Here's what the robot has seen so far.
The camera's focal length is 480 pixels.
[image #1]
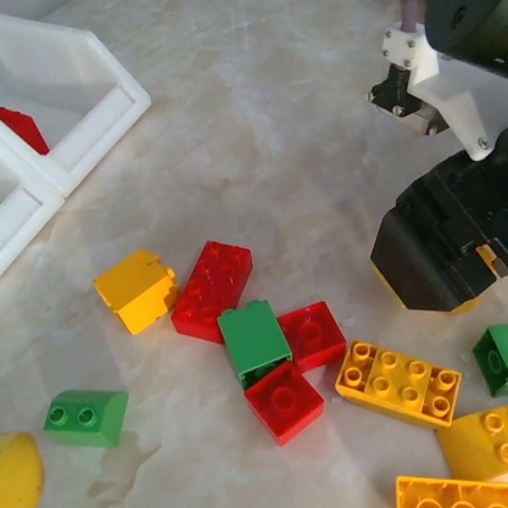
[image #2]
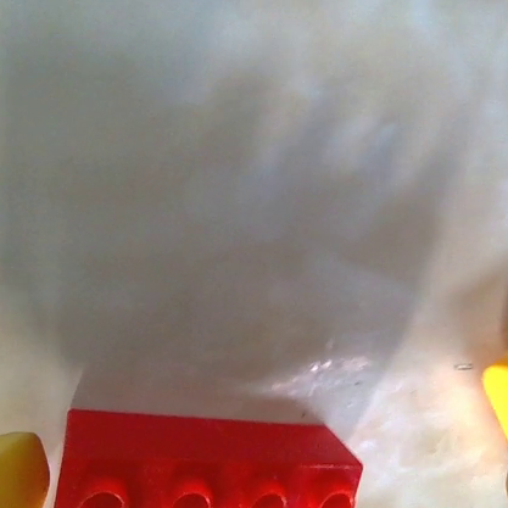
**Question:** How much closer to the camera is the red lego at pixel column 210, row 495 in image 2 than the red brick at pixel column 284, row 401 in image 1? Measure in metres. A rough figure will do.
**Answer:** 0.17

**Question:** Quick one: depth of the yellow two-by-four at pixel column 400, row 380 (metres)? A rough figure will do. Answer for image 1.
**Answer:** 0.26

